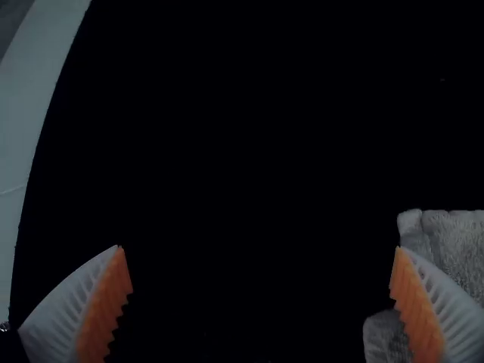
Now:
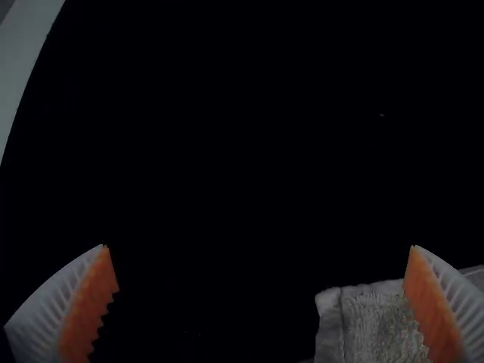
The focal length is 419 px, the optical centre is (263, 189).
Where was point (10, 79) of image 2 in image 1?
[47, 58]
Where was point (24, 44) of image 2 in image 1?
[60, 25]
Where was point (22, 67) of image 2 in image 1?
[59, 46]
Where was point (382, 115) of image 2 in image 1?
[442, 81]
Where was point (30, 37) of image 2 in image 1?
[66, 17]
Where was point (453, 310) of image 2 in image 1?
on the gripper
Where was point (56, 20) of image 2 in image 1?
out of view
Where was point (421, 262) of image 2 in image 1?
on the gripper
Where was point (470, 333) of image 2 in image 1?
on the gripper
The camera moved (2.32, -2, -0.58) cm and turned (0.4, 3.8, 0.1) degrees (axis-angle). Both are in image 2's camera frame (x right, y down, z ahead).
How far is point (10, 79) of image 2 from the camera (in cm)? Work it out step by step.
Match in image 1: (47, 58)
Lens distortion: too large to triangulate
Estimated depth ~ 40.6 cm
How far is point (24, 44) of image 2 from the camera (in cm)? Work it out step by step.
Match in image 1: (60, 25)
Lens distortion: too large to triangulate
Estimated depth ~ 44.4 cm
